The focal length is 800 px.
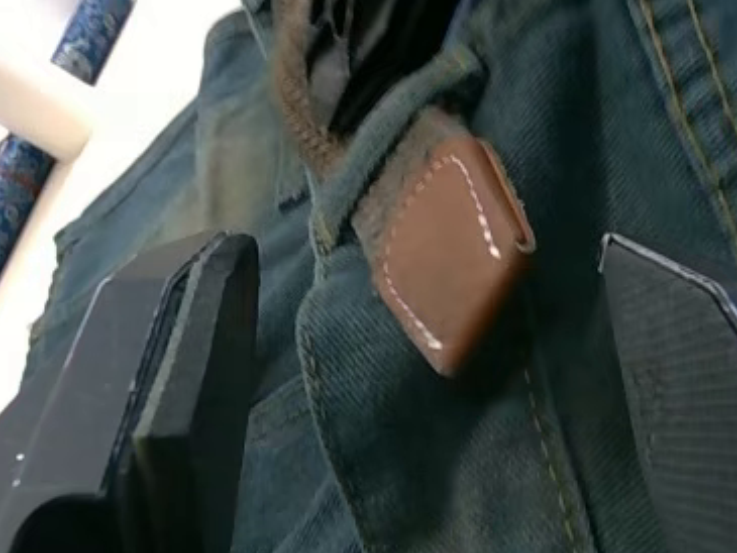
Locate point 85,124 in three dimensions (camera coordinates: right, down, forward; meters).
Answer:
(-0.222, -0.120, 0.613)

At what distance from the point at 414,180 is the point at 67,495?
112 mm

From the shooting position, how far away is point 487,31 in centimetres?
16.9

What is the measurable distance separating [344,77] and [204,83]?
0.729ft

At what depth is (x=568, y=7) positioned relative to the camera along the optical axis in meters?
0.155

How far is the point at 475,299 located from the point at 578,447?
28 millimetres

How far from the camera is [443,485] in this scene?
0.139 metres

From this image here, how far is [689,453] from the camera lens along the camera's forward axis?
3.03 inches

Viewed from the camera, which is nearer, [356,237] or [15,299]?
[356,237]

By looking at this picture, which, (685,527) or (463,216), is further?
(463,216)

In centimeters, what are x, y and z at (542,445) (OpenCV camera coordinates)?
(2.8, 2.7, 12.9)

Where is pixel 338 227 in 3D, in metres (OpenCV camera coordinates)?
(-0.007, -0.011, 0.180)

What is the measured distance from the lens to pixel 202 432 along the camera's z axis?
0.207 ft

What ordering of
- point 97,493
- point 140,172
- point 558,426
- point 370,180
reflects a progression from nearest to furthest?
point 97,493, point 558,426, point 370,180, point 140,172

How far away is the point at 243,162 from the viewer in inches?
12.50

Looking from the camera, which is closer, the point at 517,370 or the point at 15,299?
the point at 517,370

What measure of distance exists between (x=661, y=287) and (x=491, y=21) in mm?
102

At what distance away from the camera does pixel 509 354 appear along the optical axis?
142 mm

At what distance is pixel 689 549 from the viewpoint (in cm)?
7.7

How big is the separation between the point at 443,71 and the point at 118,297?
4.42 inches

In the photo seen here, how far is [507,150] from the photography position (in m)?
0.152

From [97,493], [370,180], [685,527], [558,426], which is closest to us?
[97,493]
